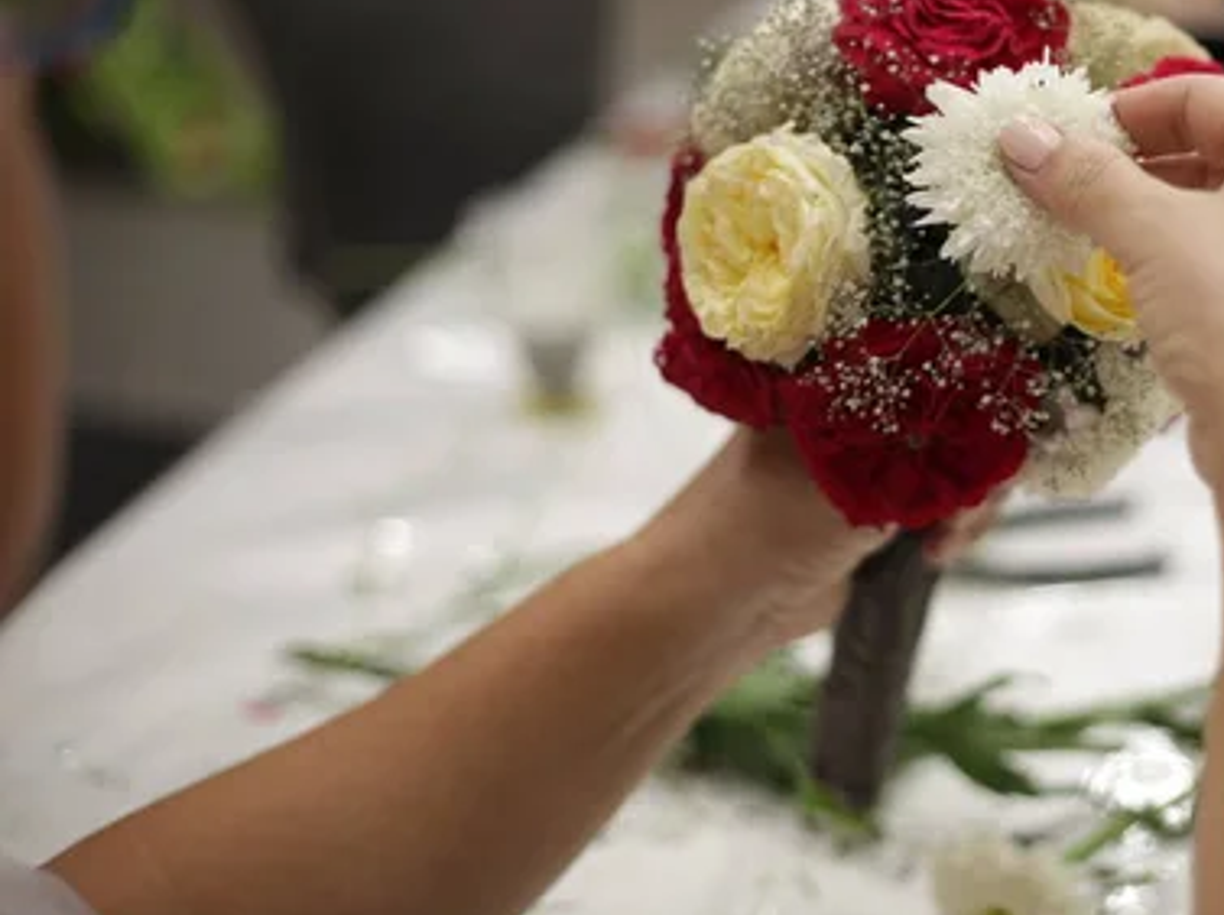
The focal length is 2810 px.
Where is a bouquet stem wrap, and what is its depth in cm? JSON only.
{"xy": [871, 673], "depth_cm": 95.6}
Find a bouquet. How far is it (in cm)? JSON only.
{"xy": [910, 274], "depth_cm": 81.9}
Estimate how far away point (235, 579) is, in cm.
115.8
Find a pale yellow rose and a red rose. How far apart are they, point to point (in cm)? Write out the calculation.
Pale yellow rose: at (774, 244), depth ≈ 81.3 cm
Red rose: at (702, 348), depth ≈ 85.5 cm
Difference across the image ≈ 3.9 cm
Depth difference = 85.5 - 81.3 = 4.2 cm
Straight-line distance = √(difference across the image² + depth difference²) = √(3.9² + 4.2²) = 5.7 cm
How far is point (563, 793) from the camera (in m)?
0.879
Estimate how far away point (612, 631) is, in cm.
88.1
